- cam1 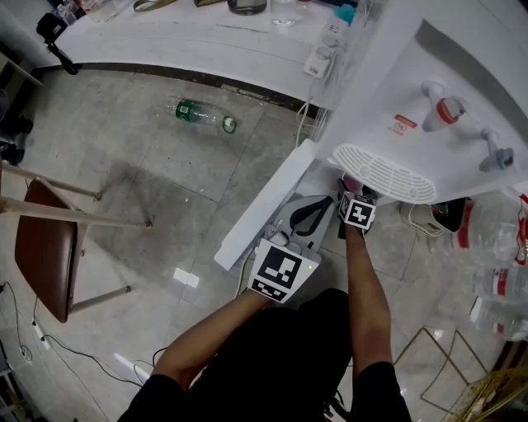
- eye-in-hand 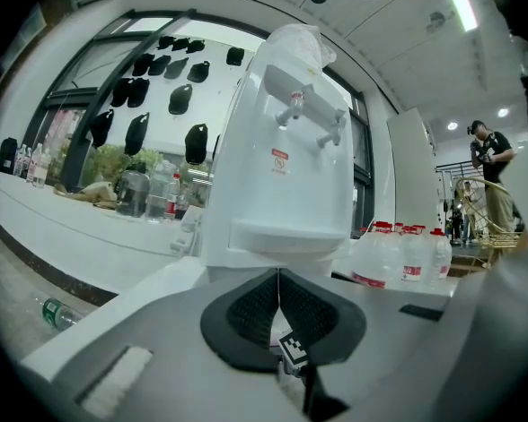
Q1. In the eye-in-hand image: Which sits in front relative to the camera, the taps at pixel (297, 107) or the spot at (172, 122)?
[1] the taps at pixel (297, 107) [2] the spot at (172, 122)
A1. [1]

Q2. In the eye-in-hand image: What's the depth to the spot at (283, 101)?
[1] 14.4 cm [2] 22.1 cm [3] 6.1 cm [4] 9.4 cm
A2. [2]

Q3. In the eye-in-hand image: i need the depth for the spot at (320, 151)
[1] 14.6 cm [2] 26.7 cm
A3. [2]

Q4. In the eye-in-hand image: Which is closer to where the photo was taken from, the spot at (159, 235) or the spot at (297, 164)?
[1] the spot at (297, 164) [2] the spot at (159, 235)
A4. [1]

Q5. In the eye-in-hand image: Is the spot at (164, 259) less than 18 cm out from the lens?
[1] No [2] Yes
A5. [1]

